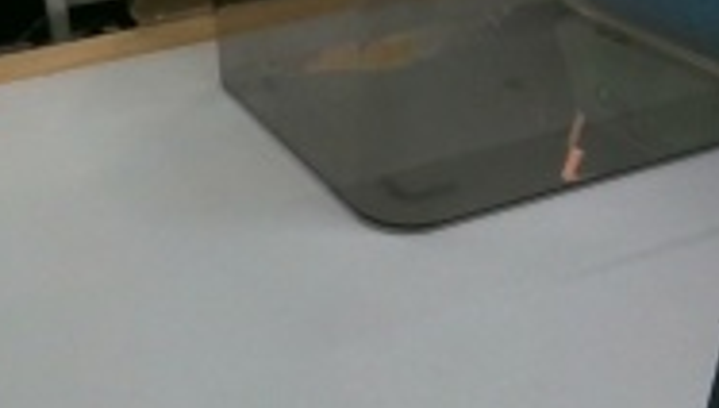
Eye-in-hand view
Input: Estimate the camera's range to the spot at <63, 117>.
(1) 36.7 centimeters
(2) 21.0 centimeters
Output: (1)
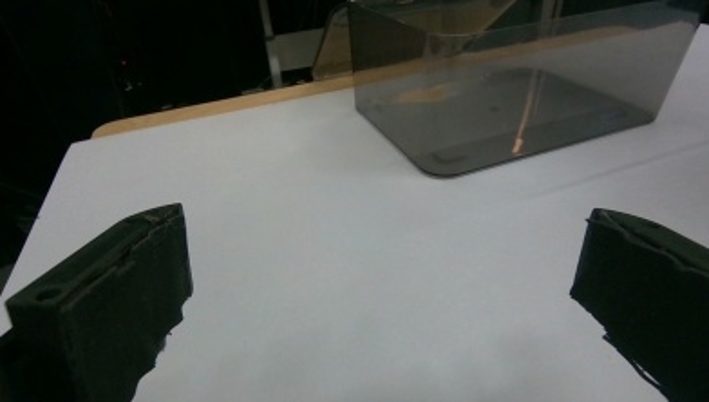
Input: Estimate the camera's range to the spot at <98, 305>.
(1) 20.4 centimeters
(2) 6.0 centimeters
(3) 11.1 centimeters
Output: (2)
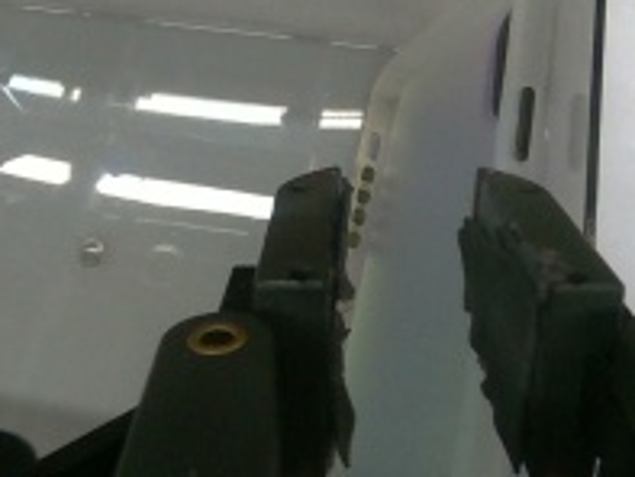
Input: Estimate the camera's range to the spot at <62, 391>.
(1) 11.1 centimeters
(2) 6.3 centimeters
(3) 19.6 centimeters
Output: (3)
